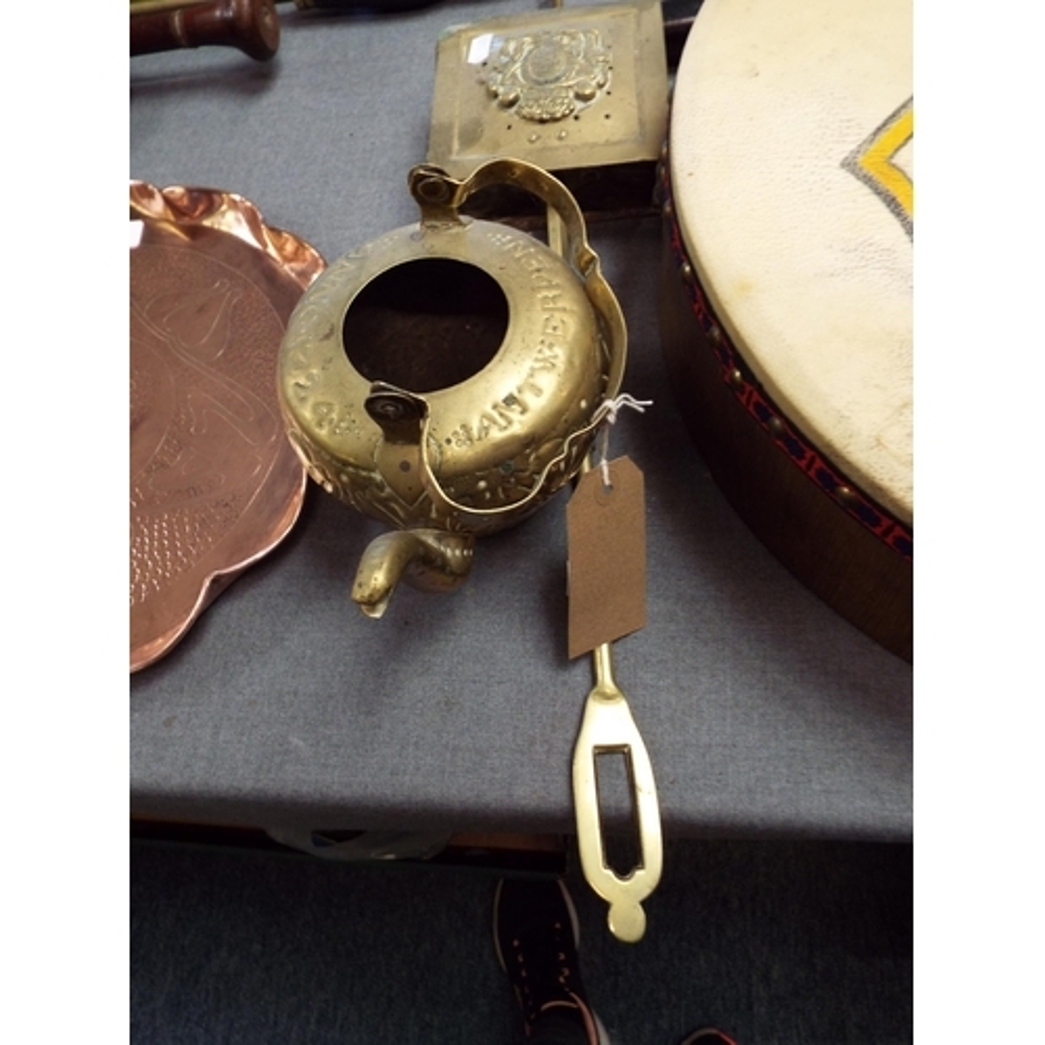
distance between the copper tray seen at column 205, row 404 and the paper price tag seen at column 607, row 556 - 28 centimetres
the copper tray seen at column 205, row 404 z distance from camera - 70 centimetres
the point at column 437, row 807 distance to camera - 57 centimetres
